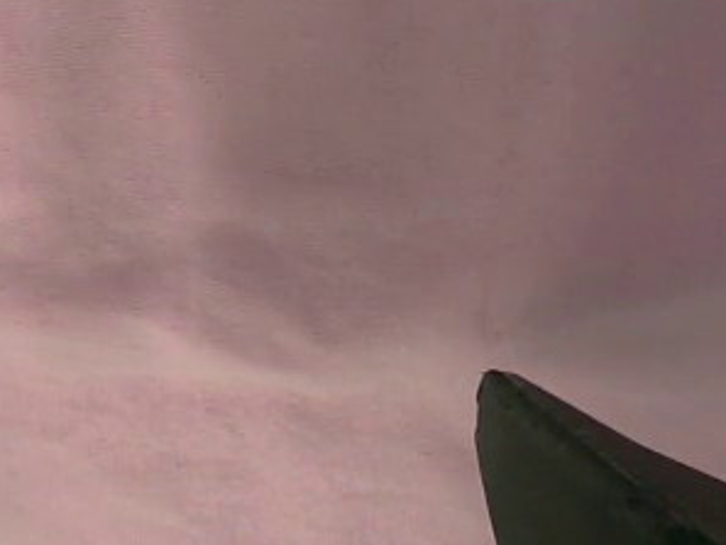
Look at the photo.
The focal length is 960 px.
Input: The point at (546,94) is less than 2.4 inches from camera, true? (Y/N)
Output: N.
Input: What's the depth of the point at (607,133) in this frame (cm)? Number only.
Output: 14.9
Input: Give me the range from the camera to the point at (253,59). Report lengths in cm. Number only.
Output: 15.5
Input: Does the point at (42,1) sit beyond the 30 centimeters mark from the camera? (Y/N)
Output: N.
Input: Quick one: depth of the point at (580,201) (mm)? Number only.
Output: 155
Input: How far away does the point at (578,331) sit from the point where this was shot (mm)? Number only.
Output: 164
